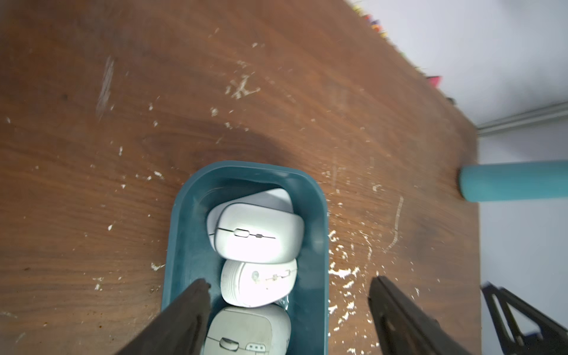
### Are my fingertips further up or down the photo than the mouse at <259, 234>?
Down

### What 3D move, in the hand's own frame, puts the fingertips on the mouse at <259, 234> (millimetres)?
left: 28, down: 62, forward: 102

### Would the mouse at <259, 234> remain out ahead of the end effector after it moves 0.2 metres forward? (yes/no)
No

